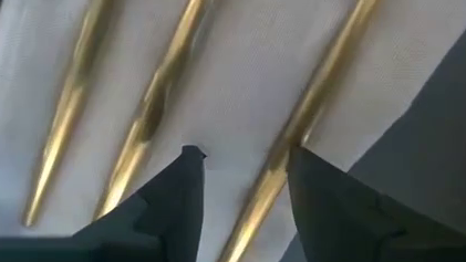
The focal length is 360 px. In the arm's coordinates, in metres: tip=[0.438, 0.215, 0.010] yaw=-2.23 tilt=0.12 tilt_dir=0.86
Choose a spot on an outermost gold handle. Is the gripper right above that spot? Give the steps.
Outermost gold handle: at (272, 176)
Where the gripper would land: (249, 159)
Error right in the image ≈ 0.008 m
Error up in the image ≈ -0.005 m
Image right, in the arm's axes = (cos(yaw), sin(yaw)) = (cos(-2.23), sin(-2.23)) = (-0.612, -0.790)
Image up, in the arm's axes = (-sin(yaw), cos(yaw)) = (0.790, -0.612)
Move = error right * image right + error up * image up = 0.008 * (-0.612, -0.790) + (-0.005) * (0.790, -0.612) = (-0.009, -0.003) m
Target = tip + move = (0.438, 0.215) + (-0.009, -0.003) = (0.429, 0.212) m
Distance to move = sqrt((-0.009)^2 + (-0.003)^2) = 0.009 m
Lined up (within 0.02 m)? 0.009 < 0.02, so yes
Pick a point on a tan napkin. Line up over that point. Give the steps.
Tan napkin: at (226, 27)
Where the gripper would land: (249, 159)
Error right in the image ≈ -0.008 m
Error up in the image ≈ 0.041 m
Image right, in the arm's axes = (cos(yaw), sin(yaw)) = (cos(-2.23), sin(-2.23)) = (-0.612, -0.790)
Image up, in the arm's axes = (-sin(yaw), cos(yaw)) = (0.790, -0.612)
Move = error right * image right + error up * image up = -0.008 * (-0.612, -0.790) + 0.041 * (0.790, -0.612) = (0.037, -0.019) m
Target = tip + move = (0.438, 0.215) + (0.037, -0.019) = (0.475, 0.196) m
Distance to move = sqrt(0.037^2 + (-0.019)^2) = 0.042 m
Already lined up (within 0.02 m)? 0.042 >= 0.02, so no
